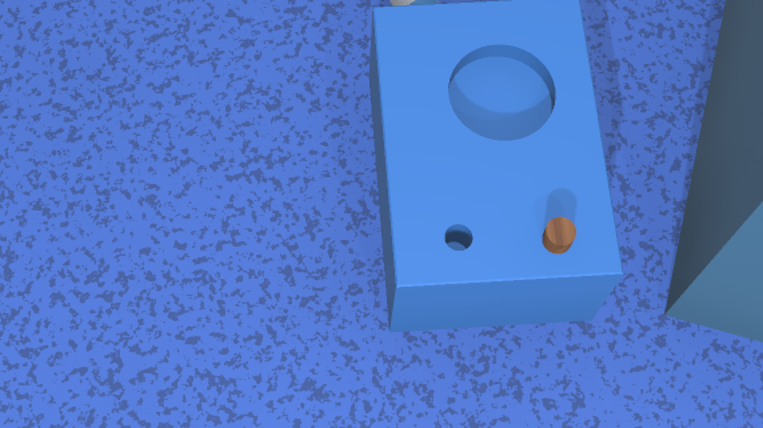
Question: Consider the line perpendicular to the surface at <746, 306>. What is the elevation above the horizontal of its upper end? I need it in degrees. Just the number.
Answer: 0

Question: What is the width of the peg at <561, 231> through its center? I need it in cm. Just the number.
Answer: 0.8

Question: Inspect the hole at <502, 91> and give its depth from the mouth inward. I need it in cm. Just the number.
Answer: 0.8

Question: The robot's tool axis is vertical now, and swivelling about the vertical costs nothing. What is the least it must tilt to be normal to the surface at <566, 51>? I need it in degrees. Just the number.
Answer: 0

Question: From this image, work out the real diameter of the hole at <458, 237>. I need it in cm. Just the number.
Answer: 0.8

